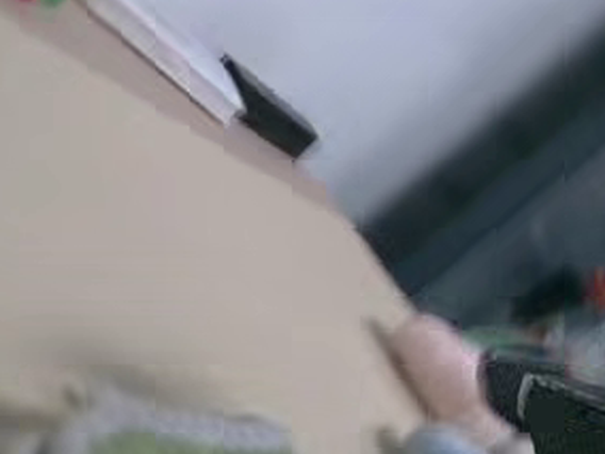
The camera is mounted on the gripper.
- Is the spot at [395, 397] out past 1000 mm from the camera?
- No
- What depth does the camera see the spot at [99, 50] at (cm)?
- 65.2 cm, roughly.
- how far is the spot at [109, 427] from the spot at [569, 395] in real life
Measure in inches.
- Best guess: 6.6 in.
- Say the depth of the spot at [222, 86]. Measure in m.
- Maybe 0.800 m.
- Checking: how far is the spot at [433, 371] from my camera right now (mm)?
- Depth: 679 mm.
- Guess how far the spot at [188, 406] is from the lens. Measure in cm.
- Estimated at 34.3 cm.
